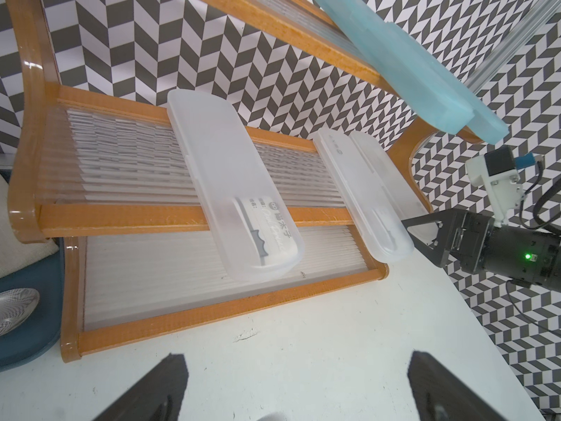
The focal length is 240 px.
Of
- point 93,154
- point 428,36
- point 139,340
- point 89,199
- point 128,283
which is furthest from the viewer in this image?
point 428,36

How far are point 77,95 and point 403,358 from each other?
1.835ft

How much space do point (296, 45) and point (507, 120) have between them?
0.69m

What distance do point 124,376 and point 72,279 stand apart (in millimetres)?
108

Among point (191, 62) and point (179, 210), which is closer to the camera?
point (179, 210)

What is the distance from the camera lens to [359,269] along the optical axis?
474mm

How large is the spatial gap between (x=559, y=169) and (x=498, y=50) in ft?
0.96

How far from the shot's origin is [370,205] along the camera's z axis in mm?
314

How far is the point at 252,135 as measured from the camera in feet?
1.00

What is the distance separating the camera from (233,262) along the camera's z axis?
177mm

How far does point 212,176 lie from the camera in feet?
0.69

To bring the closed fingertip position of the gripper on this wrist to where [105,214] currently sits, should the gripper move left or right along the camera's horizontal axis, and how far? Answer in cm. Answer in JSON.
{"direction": "left", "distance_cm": 12.5}

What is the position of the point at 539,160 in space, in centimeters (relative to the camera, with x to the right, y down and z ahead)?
(59.1, -10.8, 53.0)

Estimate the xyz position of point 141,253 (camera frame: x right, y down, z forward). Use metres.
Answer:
(-0.180, 0.054, 0.307)

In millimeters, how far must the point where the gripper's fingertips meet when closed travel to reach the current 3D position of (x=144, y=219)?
144

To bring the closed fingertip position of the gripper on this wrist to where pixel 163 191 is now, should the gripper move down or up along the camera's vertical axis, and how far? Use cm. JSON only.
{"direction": "up", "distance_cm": 7.1}

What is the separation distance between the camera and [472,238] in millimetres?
268

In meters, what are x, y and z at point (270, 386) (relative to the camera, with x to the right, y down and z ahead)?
(-0.013, 0.212, 0.291)

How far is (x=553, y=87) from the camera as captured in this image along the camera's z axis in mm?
511

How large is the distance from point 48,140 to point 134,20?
189mm

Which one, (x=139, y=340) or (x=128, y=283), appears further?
(x=128, y=283)

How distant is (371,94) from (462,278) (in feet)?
1.81

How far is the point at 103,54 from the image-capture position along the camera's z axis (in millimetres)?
292

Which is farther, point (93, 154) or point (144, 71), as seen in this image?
point (144, 71)

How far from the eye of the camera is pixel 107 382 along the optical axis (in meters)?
0.23

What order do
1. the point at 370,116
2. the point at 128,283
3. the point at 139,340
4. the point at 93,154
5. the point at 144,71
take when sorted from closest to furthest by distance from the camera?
the point at 93,154 < the point at 139,340 < the point at 128,283 < the point at 144,71 < the point at 370,116

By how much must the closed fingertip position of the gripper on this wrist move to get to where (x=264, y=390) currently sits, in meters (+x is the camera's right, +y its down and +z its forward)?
(-0.022, 0.157, 0.194)
